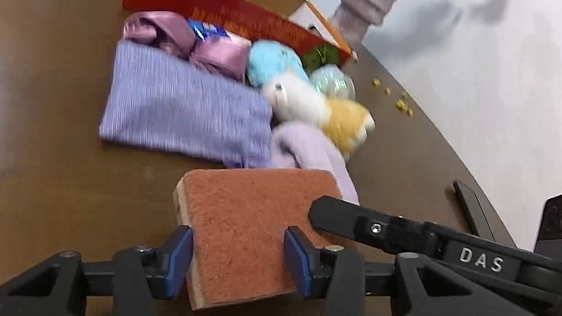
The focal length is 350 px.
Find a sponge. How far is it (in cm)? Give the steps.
Pixel: (243, 233)
Edge pixels: (252, 168), (272, 297)
Size in pixels = sqrt((272 - 252)**2 + (297 - 168)**2) = 131 px
True size ~ 6.2 cm
Depth = focal length * true size / size in pixels = 350 * 6.2 / 131 = 16.6 cm
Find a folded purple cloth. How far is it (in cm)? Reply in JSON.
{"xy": [183, 109], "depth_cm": 24.4}
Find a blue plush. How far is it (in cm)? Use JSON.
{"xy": [275, 63], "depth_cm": 39.5}
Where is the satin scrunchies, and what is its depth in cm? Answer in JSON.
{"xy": [192, 45], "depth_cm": 30.3}
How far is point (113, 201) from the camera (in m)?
0.19
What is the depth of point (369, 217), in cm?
15.0
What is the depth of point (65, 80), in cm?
24.2
